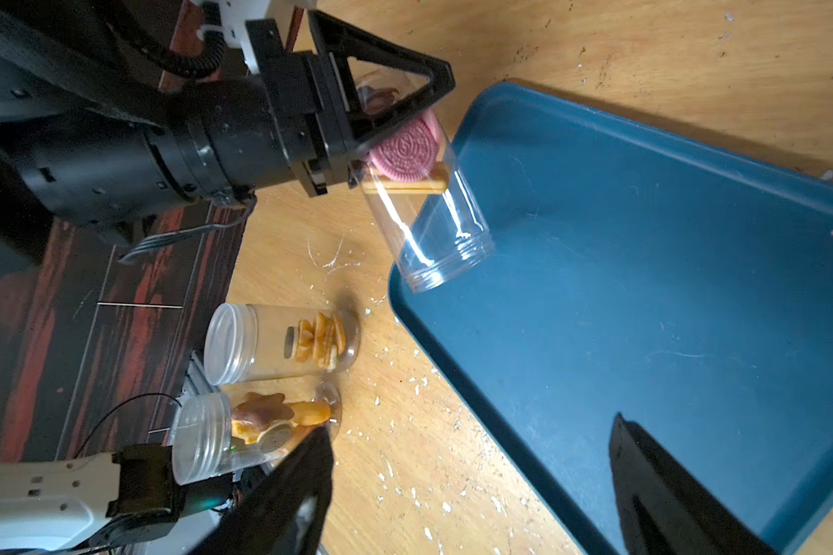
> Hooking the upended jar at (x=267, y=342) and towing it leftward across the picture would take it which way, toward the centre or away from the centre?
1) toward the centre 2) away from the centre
2
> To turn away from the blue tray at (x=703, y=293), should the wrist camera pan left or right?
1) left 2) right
1
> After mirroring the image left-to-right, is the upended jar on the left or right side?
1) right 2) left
1
